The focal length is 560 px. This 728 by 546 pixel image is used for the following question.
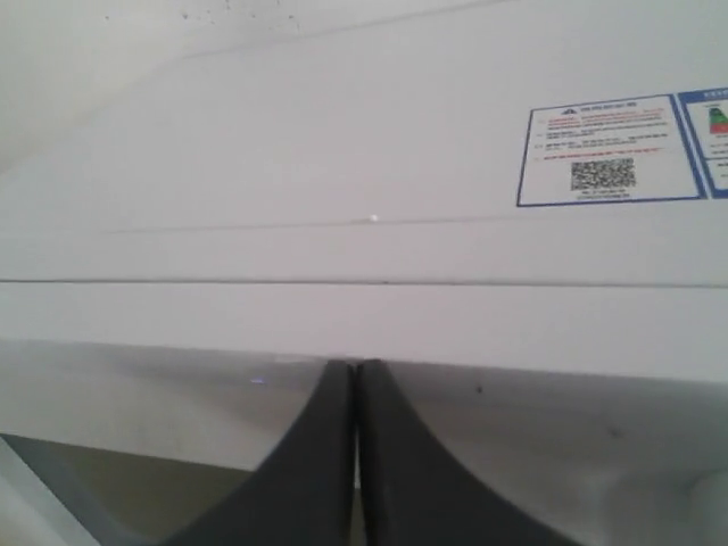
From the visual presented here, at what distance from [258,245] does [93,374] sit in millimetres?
56

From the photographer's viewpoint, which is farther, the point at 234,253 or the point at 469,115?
the point at 469,115

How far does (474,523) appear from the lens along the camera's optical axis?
0.205 feet

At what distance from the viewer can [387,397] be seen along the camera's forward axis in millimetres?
98

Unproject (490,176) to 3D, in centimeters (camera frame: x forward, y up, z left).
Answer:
(16.8, 2.2, -3.8)

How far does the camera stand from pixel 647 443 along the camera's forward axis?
10.5 cm

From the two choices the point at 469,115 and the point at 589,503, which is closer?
the point at 589,503

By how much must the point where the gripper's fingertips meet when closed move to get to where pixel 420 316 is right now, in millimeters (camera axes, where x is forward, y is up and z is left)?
(3, 17, -13)

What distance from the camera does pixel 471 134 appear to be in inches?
7.67

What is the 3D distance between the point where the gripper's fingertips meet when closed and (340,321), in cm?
1.8

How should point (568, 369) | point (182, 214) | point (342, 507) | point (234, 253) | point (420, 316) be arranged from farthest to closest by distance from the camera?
point (182, 214)
point (234, 253)
point (420, 316)
point (568, 369)
point (342, 507)

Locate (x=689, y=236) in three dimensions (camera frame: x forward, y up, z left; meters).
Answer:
(0.125, 0.003, -0.072)

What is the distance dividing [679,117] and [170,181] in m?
0.183

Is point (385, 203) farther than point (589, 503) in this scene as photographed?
Yes

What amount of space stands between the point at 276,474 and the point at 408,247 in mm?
82

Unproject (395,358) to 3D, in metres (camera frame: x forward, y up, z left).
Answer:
(0.115, -0.022, -0.007)

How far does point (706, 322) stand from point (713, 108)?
94 millimetres

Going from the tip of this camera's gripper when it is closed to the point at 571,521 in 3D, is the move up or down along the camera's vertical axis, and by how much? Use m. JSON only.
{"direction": "down", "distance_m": 0.027}

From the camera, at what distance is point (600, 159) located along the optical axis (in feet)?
0.525

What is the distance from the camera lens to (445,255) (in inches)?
5.52

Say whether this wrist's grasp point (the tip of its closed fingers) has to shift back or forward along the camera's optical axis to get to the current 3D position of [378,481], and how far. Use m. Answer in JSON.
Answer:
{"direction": "back", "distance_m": 0.045}

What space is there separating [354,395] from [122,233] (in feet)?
0.425

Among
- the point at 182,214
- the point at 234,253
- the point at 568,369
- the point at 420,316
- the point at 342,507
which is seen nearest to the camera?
the point at 342,507

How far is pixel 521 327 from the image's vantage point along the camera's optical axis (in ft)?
0.373

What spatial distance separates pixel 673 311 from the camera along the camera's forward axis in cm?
10.8

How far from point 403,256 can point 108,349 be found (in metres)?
0.079

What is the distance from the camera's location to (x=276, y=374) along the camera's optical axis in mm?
128
